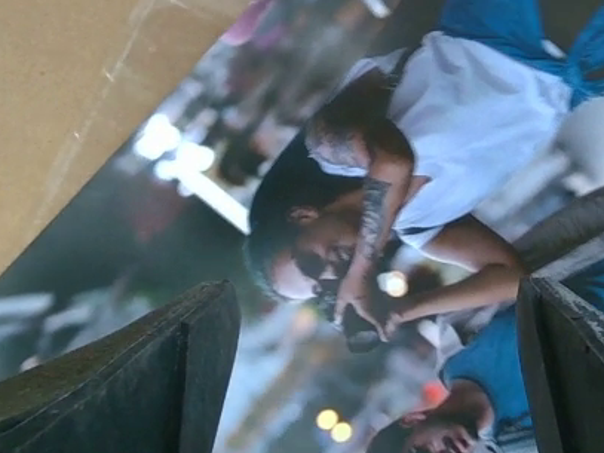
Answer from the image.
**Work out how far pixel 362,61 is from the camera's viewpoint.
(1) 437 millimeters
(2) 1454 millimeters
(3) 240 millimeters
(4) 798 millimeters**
(3) 240 millimeters

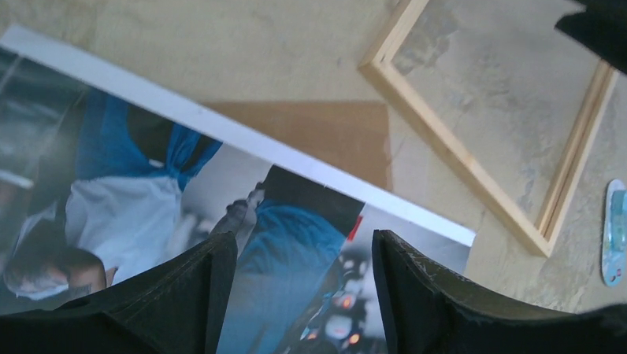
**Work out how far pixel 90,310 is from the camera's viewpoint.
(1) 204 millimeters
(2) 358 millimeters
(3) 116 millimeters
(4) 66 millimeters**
(4) 66 millimeters

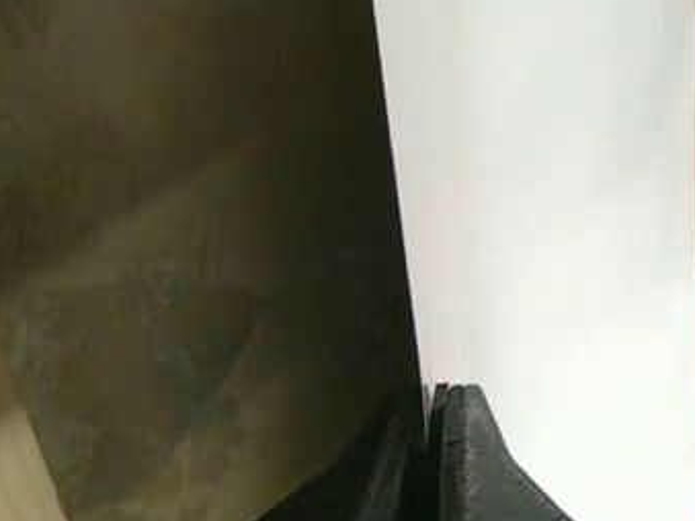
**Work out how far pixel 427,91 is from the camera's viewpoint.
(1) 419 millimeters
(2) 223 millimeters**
(2) 223 millimeters

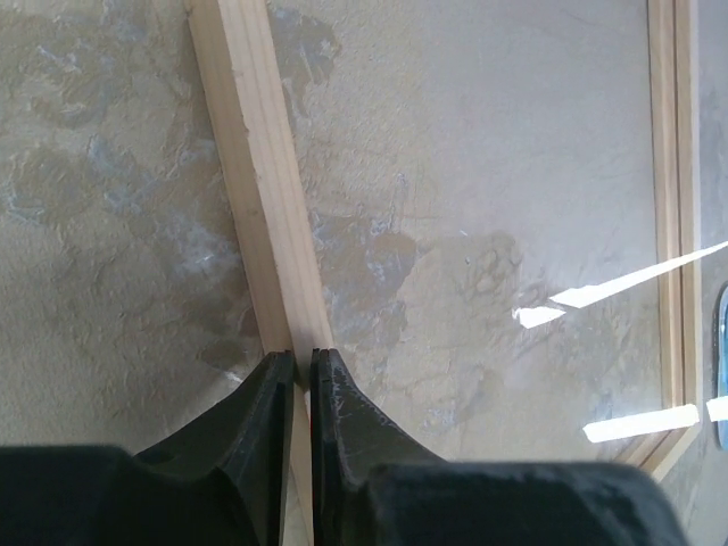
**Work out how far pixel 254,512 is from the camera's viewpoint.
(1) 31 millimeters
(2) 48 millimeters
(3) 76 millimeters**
(3) 76 millimeters

